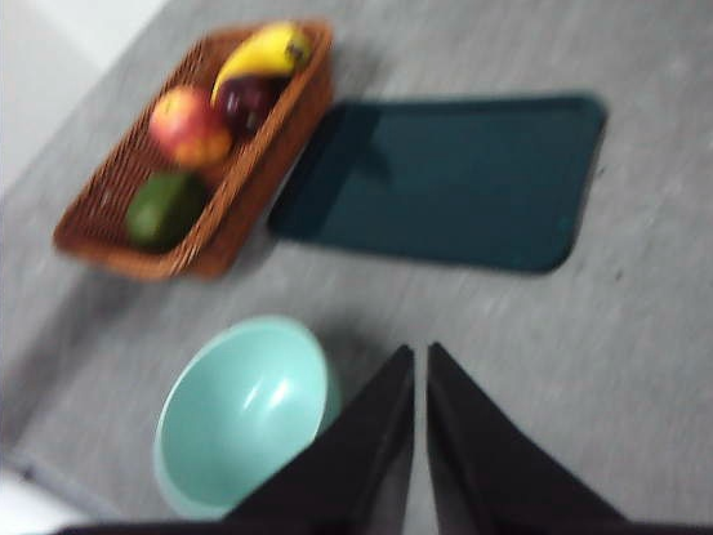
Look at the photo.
Q: For a person standing where the camera is and facing the same way, which hand, left or right, is farther from the green avocado?
A: right
Q: When adding a border on one side to centre the green avocado, which side is left without a border, left or right?
A: right
